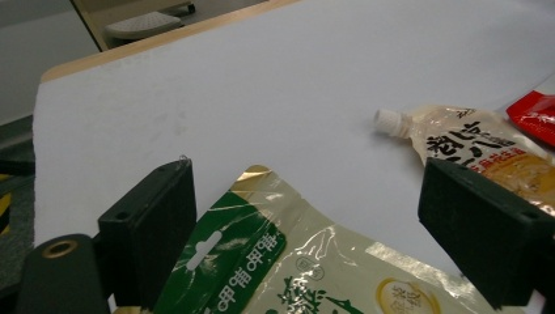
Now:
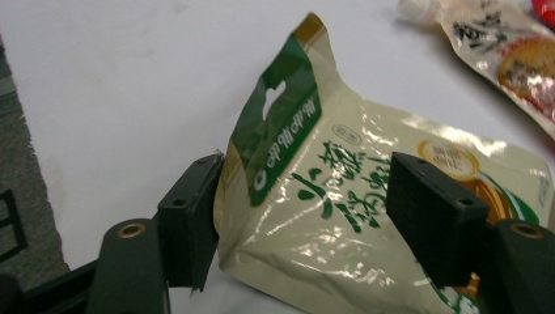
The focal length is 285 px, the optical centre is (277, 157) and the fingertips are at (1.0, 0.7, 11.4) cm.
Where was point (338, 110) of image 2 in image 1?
[305, 238]
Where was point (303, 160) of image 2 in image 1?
[259, 300]
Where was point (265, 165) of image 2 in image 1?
[216, 310]
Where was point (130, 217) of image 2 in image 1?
out of view
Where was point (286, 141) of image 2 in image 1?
[241, 281]
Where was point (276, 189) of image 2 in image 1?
out of view
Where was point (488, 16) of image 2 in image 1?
[466, 124]
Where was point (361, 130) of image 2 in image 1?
[325, 262]
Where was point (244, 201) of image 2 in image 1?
out of view
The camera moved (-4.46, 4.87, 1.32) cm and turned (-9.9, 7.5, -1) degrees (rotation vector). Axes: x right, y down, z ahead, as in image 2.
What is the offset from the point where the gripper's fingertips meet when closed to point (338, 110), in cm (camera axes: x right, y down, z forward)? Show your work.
Match in image 1: (305, 238)
Lens distortion: small
Corrected for the turn = (305, 238) rotated by (9.9, -7.5, 1) degrees = (266, 187)
Parallax in y = 187 - 110 = 77 px
Pixels from centre = 187 - 157 = 30 px
Depth = (focal length * move down - pixels from centre * move ahead) / parallax = (285 * 4.87 - 30 * 1.32) / 77 = (1387.95 - 39.6) / 77 = 1348.35 / 77 = 17.5 cm
Right of the camera = (x - centre x) * depth / focal length = (338 - 277) * 17.5 / 285 = 3.7 cm
Down from the camera = (y - centre y) * depth / focal length = (110 - 157) * 17.5 / 285 = -2.9 cm
From the fingertips = (right, down, depth) - fingertips = (3.7, -2.9, 17.5) - (1.0, 0.7, 11.4) = (2.7, -3.6, 6.1) cm
Between the fingers? no
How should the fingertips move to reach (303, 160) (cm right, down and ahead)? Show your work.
Match in image 1: (259, 300)
Lens distortion: small
Corrected for the turn = (259, 300) rotated by (9.9, -7.5, 1) degrees = (221, 244)
Parallax in y = 244 - 160 = 84 px
Pixels from centre = 244 - 157 = 87 px
Depth = (focal length * move down - pixels from centre * move ahead) / parallax = (285 * 4.87 - 87 * 1.32) / 84 = (1387.95 - 114.84) / 84 = 1273.11 / 84 = 15.2 cm
Right of the camera = (x - centre x) * depth / focal length = (303 - 277) * 15.2 / 285 = 1.4 cm
Down from the camera = (y - centre y) * depth / focal length = (160 - 157) * 15.2 / 285 = 0.2 cm
From the fingertips = (right, down, depth) - fingertips = (1.4, 0.2, 15.2) - (1.0, 0.7, 11.4) = (0.4, -0.5, 3.8) cm
Between the fingers? no
